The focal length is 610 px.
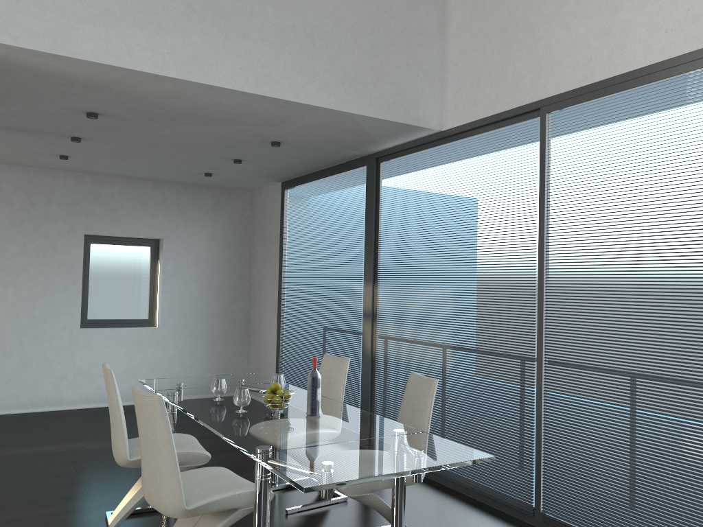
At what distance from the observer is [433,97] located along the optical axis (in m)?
4.71

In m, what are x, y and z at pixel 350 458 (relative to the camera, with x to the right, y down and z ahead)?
(0.00, 0.83, 2.59)

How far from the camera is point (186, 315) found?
7.60 m

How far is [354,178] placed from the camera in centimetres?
589

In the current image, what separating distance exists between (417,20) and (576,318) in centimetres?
255

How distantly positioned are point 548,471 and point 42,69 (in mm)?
3877

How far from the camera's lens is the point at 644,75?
10.8 feet

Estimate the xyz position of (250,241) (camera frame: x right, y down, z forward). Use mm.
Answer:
(-1331, -295, 8057)

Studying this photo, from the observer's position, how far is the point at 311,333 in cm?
648

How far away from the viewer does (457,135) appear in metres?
4.64

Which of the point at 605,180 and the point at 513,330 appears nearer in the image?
the point at 605,180

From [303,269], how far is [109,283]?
97.7 inches

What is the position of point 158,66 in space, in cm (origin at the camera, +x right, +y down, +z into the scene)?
(-115, -117, 363)

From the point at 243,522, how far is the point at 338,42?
3.25m

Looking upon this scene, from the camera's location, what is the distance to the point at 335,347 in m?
6.07

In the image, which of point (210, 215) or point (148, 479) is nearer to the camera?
point (148, 479)

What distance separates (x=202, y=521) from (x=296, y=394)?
1223mm

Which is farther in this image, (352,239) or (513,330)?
(352,239)

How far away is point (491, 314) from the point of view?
13.8 ft

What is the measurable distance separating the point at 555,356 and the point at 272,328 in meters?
4.26

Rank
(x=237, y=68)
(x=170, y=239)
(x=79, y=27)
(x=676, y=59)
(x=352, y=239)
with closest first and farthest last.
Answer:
(x=676, y=59), (x=79, y=27), (x=237, y=68), (x=352, y=239), (x=170, y=239)

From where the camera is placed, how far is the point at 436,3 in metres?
4.75

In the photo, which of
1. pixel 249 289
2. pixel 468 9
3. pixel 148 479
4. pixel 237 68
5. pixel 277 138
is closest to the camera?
pixel 148 479
